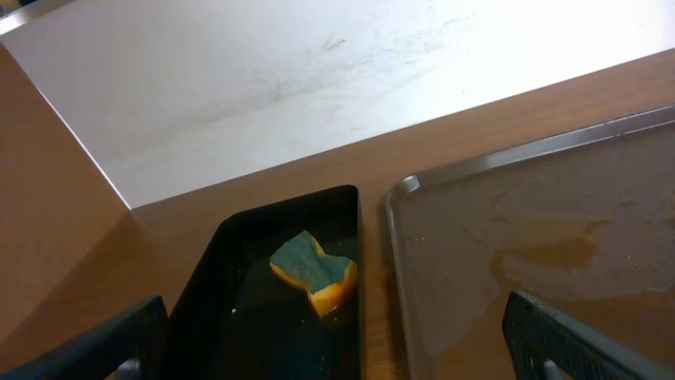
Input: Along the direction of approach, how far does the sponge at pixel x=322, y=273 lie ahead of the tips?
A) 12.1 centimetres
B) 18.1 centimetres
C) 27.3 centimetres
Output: B)
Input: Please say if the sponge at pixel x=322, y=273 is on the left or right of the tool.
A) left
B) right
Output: A)
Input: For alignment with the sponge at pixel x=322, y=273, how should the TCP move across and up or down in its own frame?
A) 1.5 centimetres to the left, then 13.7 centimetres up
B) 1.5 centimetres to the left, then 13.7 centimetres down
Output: B)
